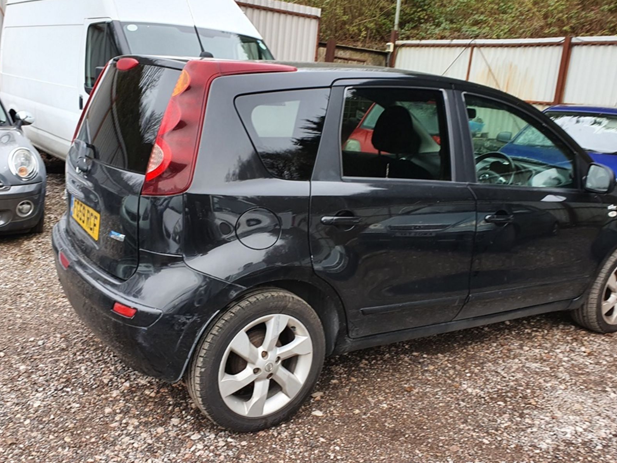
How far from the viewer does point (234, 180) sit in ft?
7.90

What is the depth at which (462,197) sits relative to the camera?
10.0ft

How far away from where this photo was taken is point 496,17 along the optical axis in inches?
597

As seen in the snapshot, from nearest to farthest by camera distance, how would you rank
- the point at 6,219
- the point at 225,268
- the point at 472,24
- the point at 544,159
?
the point at 225,268 < the point at 544,159 < the point at 6,219 < the point at 472,24

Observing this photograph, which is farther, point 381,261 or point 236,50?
point 236,50

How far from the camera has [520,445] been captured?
2745 millimetres

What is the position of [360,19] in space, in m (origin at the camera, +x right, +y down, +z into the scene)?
(1.44, -5.88, 15.32)

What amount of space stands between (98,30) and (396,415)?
211 inches

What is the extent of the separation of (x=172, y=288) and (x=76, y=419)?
919 millimetres

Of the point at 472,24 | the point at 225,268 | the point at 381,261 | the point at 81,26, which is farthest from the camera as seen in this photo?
the point at 472,24

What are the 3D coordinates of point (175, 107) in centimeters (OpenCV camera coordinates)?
(-57, -53, 239)

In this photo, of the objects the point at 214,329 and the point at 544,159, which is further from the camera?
the point at 544,159

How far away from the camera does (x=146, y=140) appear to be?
2.46 meters

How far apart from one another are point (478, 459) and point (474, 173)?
4.88ft

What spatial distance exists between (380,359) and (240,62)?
78.0 inches

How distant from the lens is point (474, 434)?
9.19 ft

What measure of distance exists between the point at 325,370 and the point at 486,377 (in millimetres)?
973

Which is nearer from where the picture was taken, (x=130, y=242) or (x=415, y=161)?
(x=130, y=242)

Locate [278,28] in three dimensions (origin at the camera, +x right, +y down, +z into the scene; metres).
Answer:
(-0.64, -4.34, 11.80)

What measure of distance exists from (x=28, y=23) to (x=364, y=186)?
701 centimetres

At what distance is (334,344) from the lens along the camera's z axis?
9.46 ft

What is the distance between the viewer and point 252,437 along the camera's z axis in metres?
2.66

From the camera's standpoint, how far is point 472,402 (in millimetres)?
3089
